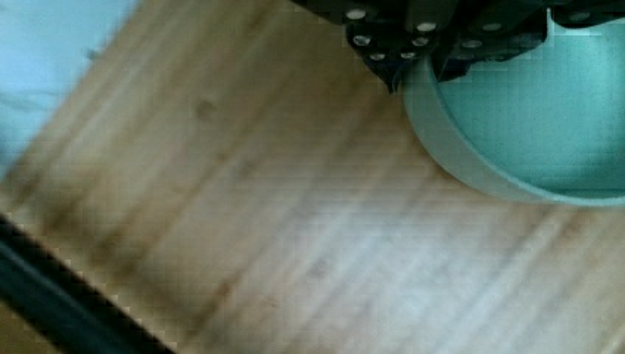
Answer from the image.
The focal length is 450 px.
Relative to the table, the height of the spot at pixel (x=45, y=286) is 71 mm.
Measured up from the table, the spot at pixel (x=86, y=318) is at 70 mm.
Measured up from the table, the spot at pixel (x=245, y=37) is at 0 mm.
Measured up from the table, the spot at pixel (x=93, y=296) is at 65 mm.
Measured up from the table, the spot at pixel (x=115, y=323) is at 67 mm.
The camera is 222 mm above the table.
